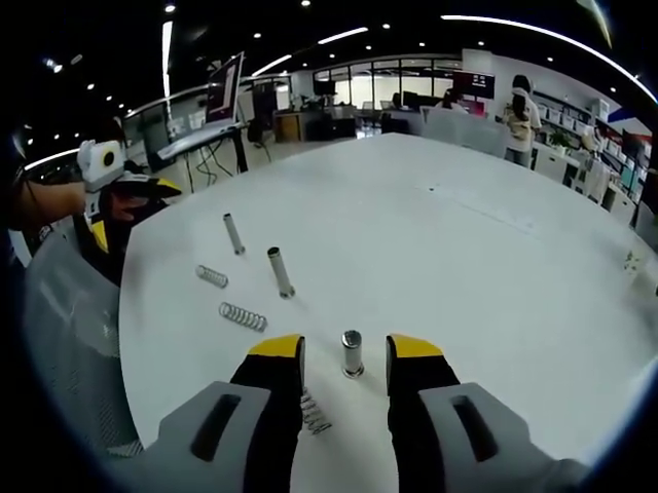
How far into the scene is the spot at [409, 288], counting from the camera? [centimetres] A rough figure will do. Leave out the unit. 21
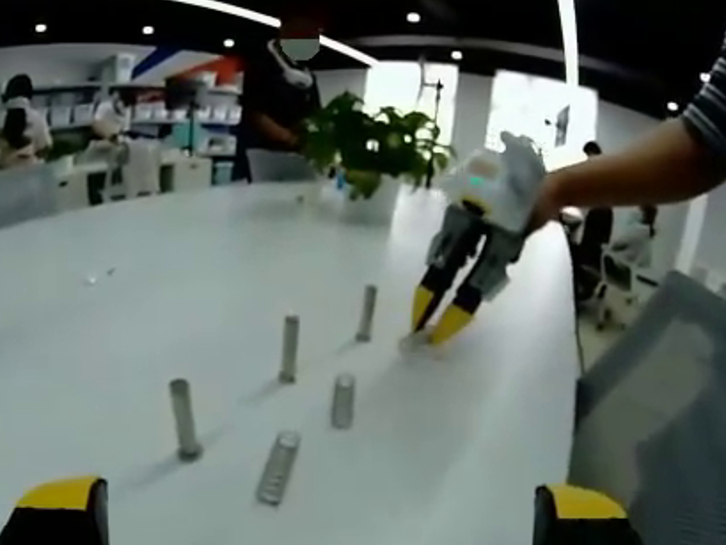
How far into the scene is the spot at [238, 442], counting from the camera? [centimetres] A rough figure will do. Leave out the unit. 22
